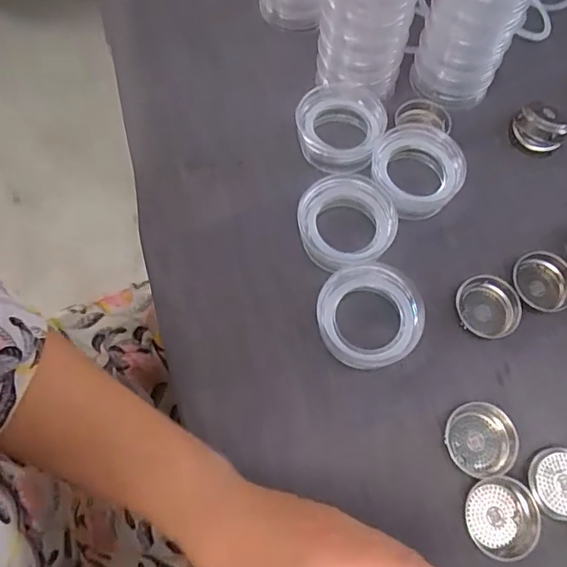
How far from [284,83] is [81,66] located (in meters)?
1.019

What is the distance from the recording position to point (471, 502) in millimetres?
324

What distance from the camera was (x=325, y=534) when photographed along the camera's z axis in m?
0.261

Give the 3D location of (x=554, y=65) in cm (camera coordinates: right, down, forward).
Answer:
(24.6, -19.8, 45.5)

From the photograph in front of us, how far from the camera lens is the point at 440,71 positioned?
0.426 metres

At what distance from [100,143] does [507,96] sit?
3.391ft

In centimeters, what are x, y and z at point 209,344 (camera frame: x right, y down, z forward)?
(-4.8, 4.0, 35.7)

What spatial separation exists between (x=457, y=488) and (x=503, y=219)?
8.14 inches

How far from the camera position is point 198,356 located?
1.167 ft

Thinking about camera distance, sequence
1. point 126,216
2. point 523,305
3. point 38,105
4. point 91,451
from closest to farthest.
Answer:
point 91,451
point 523,305
point 126,216
point 38,105

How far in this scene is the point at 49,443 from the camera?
0.283 m

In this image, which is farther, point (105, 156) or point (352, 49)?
point (105, 156)

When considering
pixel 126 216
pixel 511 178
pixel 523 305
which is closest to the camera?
pixel 523 305

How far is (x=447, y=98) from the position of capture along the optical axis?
1.428ft

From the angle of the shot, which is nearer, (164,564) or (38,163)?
(164,564)

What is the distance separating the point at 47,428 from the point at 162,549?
0.243m

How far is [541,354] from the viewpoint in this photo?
35.8 cm

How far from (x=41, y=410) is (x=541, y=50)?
491 mm

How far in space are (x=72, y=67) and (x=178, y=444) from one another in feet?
4.142

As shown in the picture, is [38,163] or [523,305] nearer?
[523,305]

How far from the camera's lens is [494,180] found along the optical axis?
1.373 ft

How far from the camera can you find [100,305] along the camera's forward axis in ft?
1.758

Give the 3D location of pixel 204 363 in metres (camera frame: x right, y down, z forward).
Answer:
(-0.051, 0.052, 0.354)
